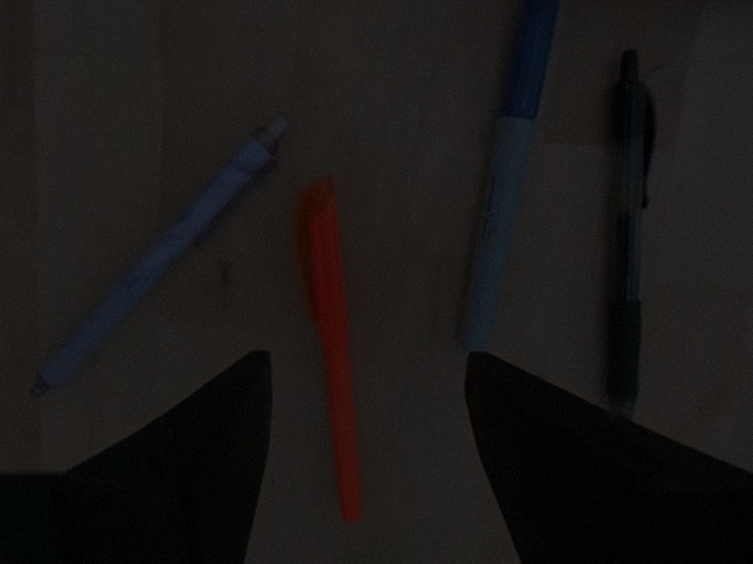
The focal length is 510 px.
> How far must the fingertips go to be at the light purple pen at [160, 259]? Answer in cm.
10.8 centimeters.
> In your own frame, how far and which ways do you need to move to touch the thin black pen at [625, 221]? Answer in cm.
Right: 10.5 centimeters, up: 1.1 centimeters, forward: 9.0 centimeters.
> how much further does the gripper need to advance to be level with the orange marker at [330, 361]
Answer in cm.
8.0 centimeters.
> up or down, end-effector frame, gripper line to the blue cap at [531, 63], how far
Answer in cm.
Up: 6.6 centimeters.
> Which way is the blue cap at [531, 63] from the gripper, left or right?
Right.
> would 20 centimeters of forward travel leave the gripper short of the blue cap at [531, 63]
No.
